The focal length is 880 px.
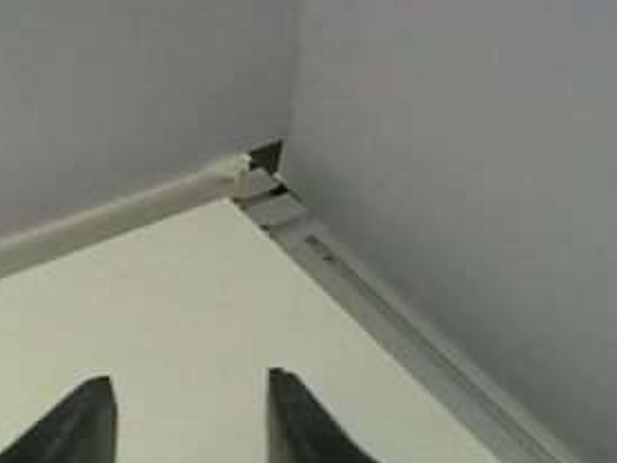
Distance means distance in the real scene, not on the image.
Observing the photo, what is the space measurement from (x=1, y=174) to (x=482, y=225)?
0.816ft

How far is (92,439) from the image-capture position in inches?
4.75

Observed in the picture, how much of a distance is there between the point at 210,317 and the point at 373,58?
164 millimetres

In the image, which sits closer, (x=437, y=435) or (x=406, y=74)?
(x=437, y=435)

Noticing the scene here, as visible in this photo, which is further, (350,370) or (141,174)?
(141,174)

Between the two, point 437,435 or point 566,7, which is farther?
point 437,435

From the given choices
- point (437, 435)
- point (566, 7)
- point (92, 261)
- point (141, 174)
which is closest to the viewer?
point (566, 7)

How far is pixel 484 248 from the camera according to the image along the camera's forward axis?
1.505 ft

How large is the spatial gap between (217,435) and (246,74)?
8.93 inches

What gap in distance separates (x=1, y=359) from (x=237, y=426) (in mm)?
115

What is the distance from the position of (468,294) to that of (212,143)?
6.99 inches

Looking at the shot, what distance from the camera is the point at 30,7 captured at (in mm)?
405

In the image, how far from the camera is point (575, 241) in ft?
1.357

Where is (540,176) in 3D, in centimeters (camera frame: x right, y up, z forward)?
(10.5, 2.4, 41.8)

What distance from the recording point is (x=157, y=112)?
493 millimetres

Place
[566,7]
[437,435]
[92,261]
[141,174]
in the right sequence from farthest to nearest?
[141,174] > [92,261] > [437,435] > [566,7]

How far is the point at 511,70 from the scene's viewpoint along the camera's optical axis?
41.0 cm

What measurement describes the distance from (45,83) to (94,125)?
0.042m

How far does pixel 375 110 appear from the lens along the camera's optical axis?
49.4cm

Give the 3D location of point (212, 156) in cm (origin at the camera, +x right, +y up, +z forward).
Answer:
(-6.0, 4.5, 54.1)

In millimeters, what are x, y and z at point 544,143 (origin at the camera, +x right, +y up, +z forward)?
(105, 39, 409)

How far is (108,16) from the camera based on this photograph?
436 mm

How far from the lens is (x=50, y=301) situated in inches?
16.94
